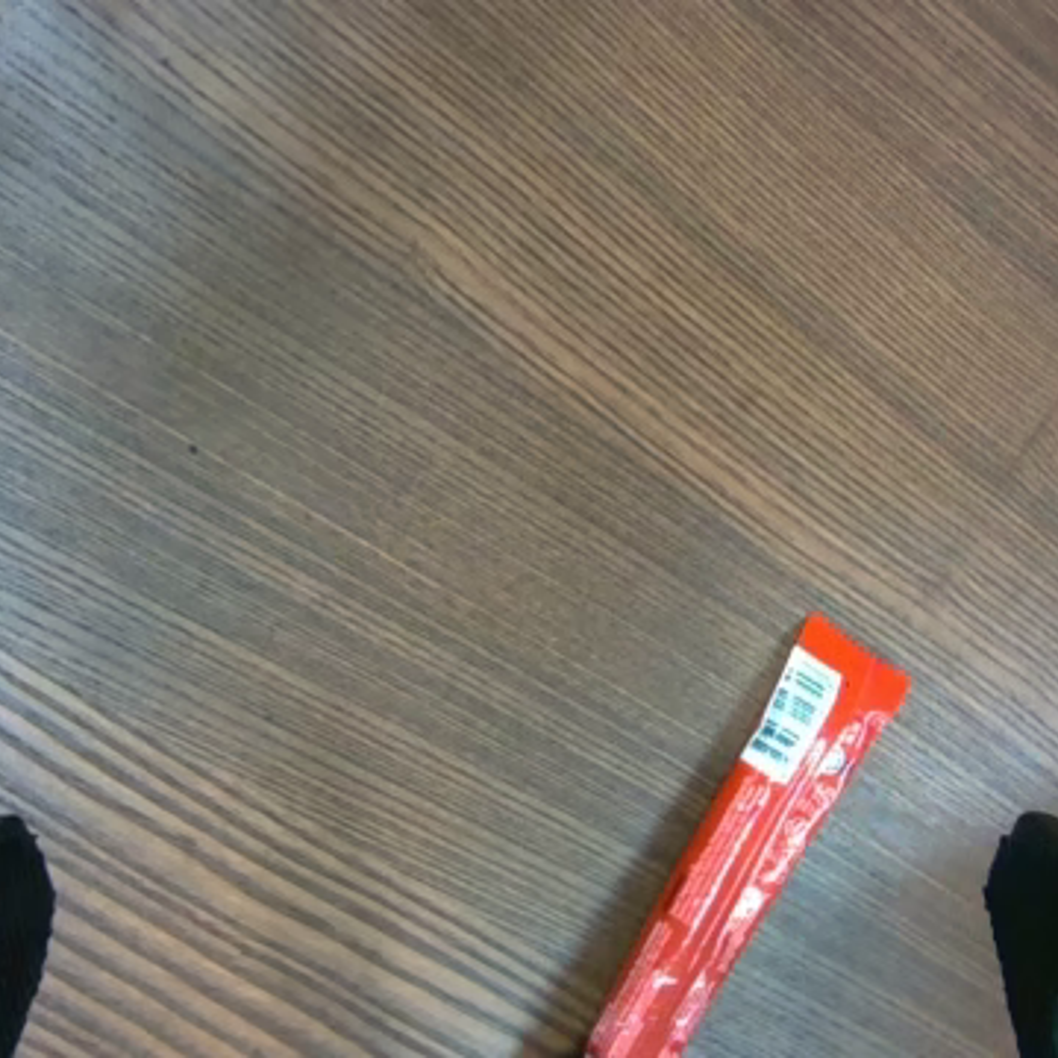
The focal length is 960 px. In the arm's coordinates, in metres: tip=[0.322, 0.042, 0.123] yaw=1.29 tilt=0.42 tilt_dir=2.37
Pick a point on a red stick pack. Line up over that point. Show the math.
Red stick pack: pixel (839, 689)
Spot straight below the gripper: (406, 618)
Offset right in the image ~ 0.114 m
Offset up in the image ~ -0.021 m
Image right, in the arm's axes = (cos(yaw), sin(yaw)) = (cos(1.29), sin(1.29)) = (0.277, 0.961)
Image up, in the arm's axes = (-sin(yaw), cos(yaw)) = (-0.961, 0.277)
Move = offset right * image right + offset up * image up = 0.114 * (0.277, 0.961) + (-0.021) * (-0.961, 0.277) = (0.052, 0.104) m
Goal = tip + move = (0.322, 0.042) + (0.052, 0.104) = (0.374, 0.146) m
Length of the move = sqrt(0.052**2 + 0.104**2) = 0.116 m
Lined up already (within 0.02 m)? 0.116 >= 0.02, so no
